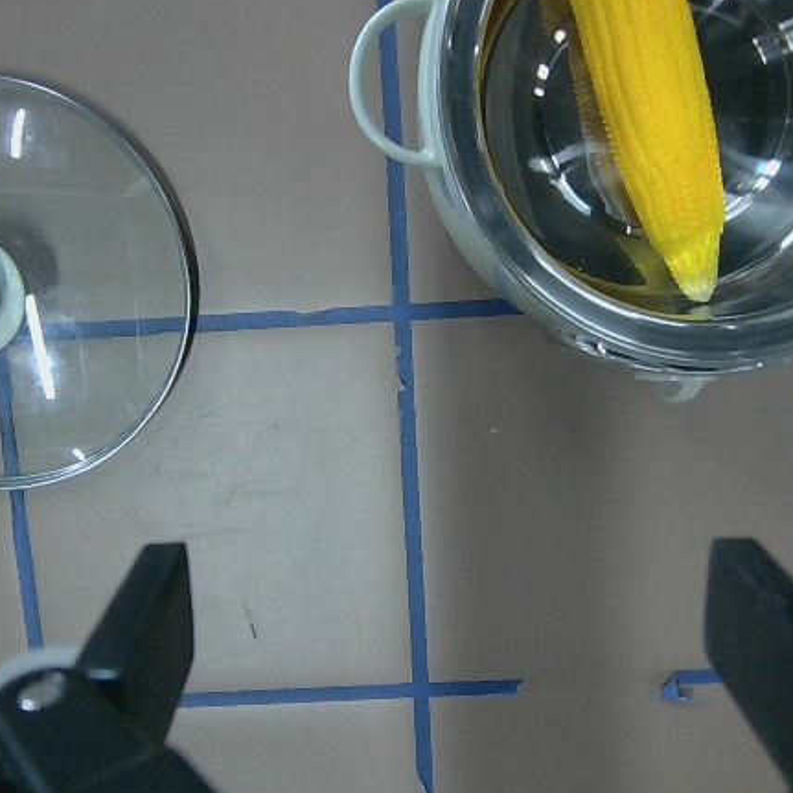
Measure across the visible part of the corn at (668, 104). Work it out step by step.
True size ≈ 4.8 cm
Opposite edges: (603, 121), (708, 95)
Size in the image = sqrt((708 - 603)^2 + (121 - 95)^2) = 108 px
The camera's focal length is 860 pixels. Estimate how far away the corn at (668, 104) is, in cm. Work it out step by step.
Distance = focal length * true size / size in the image = 860 * 4.8 / 108 = 38.2 cm
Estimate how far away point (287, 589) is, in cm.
52.7
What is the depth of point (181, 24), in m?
0.47
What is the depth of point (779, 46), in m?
0.44
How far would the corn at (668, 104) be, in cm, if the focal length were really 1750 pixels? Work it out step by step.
Distance = focal length * true size / size in the image = 1750 * 4.8 / 108 = 77.8 cm
